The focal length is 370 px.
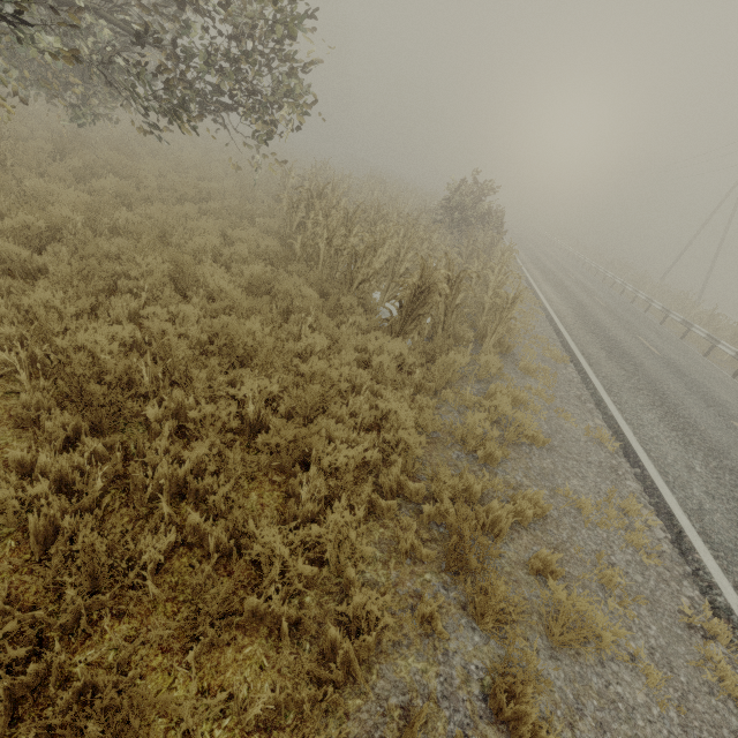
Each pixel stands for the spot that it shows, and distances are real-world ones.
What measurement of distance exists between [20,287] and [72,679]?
4.47m

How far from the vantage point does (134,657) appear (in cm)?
241

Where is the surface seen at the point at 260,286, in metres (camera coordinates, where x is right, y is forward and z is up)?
(-2.12, 7.20, 1.61)

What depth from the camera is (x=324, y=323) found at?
6.59m

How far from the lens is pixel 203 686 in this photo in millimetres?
2404

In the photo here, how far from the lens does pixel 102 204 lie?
775cm

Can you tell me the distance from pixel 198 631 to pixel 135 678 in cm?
43

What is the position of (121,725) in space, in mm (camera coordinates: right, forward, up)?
(-1329, 1982, -1917)

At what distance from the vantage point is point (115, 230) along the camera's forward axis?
771cm

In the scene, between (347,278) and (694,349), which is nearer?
(347,278)

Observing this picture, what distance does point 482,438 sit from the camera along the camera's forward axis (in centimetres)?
547

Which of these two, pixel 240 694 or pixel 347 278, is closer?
pixel 240 694

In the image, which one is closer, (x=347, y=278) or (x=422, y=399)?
(x=422, y=399)

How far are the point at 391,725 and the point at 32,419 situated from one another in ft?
13.2

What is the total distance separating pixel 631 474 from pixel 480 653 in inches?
176

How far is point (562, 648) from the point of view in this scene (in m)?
3.17

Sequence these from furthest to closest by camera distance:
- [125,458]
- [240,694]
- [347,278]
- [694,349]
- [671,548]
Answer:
[694,349] → [347,278] → [671,548] → [125,458] → [240,694]

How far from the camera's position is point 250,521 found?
278 cm

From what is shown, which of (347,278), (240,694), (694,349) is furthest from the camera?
(694,349)

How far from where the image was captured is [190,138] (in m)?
19.8

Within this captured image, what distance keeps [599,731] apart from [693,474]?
5.15 m
